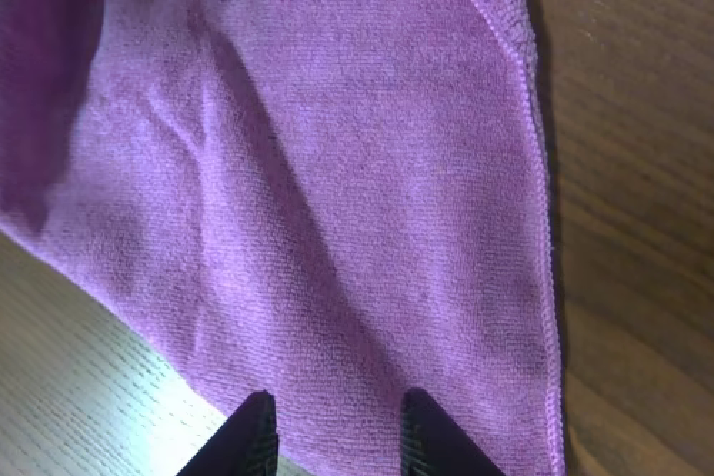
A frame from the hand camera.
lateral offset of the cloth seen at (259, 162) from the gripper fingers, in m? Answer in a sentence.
Seen from the wrist camera, the cloth seen at (259, 162) is offset from the fingertips by 0.032m left.
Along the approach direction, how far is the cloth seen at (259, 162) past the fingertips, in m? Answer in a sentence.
Only counting the approach direction, the cloth seen at (259, 162) is forward of the fingertip plane by 0.120m.
